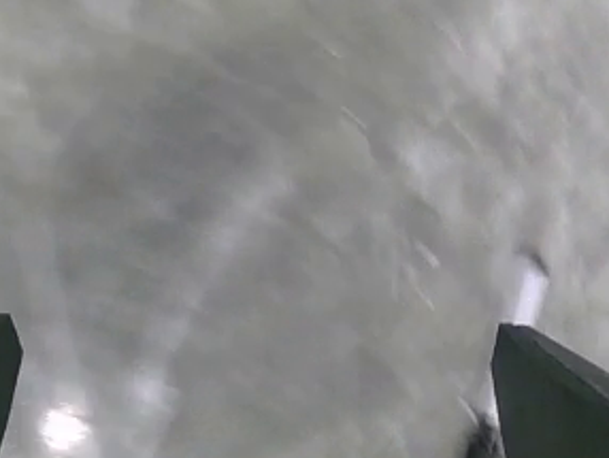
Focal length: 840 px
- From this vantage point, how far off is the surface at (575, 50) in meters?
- approx. 0.357 metres
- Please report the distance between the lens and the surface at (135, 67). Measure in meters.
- approx. 0.290 metres
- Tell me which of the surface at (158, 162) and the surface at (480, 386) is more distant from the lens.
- the surface at (480, 386)
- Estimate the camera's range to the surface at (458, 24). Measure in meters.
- approx. 0.335 metres
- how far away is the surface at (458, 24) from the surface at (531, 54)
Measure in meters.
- approx. 0.037 metres
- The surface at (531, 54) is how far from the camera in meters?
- approx. 0.349 metres
